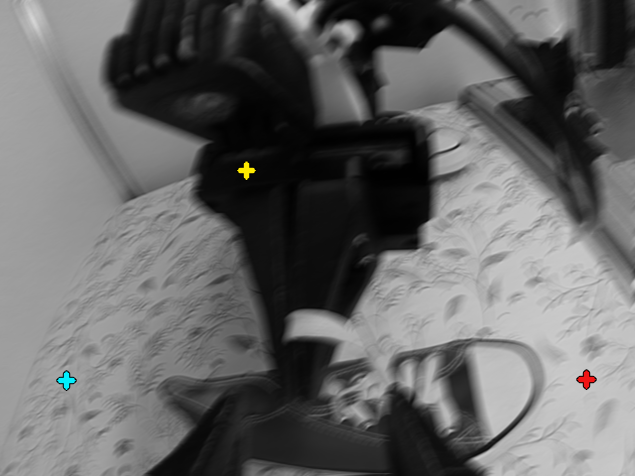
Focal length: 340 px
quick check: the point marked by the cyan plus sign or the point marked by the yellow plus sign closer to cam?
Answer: point marked by the yellow plus sign
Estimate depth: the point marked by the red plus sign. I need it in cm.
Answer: 17.5
